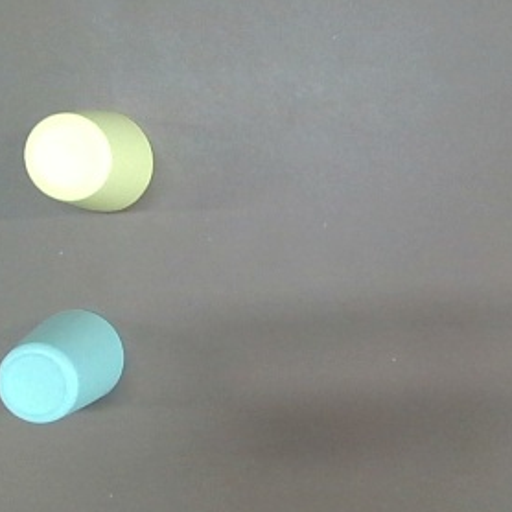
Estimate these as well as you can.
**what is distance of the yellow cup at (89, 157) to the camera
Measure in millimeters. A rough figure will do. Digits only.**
457

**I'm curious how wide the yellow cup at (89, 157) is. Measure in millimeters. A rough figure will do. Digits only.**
63

